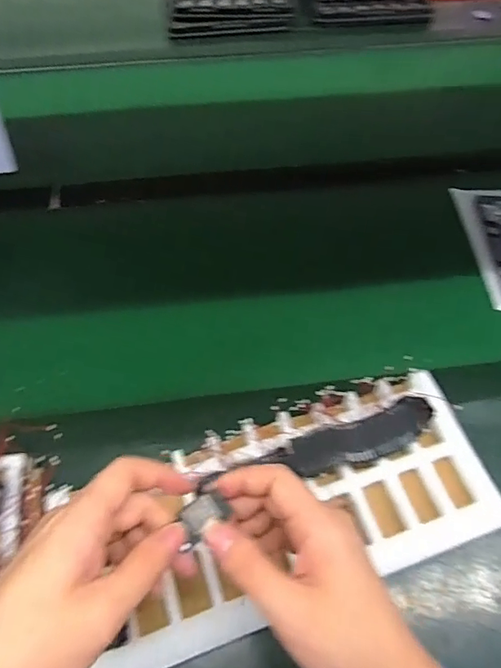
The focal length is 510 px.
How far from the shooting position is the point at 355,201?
772 mm

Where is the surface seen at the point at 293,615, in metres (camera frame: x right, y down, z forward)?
(0.021, 0.143, 0.268)

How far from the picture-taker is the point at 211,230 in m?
0.774

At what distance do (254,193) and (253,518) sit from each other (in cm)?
55.5

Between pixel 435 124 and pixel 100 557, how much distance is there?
706 mm

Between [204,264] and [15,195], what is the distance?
28.4 centimetres

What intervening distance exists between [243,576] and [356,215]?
60.9 cm

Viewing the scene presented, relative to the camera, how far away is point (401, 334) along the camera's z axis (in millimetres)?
557

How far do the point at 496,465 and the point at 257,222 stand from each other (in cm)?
46.9

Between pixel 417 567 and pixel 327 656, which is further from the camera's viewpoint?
pixel 417 567

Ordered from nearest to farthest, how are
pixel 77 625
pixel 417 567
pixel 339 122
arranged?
pixel 77 625 → pixel 417 567 → pixel 339 122

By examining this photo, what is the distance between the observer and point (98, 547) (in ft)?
0.856

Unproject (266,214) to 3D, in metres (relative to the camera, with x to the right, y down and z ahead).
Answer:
(0.024, -0.186, 0.778)

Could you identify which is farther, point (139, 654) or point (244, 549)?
point (139, 654)

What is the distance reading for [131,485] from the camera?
28.5cm

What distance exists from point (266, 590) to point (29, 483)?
262 mm

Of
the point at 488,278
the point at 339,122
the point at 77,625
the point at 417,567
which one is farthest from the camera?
the point at 339,122

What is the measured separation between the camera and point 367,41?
923 millimetres

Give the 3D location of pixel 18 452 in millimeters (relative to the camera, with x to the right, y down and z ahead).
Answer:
(-210, 107, 457)

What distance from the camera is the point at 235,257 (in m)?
0.790

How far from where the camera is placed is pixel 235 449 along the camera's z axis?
46.2 centimetres

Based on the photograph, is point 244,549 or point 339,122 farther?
point 339,122

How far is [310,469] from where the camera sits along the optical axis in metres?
0.457
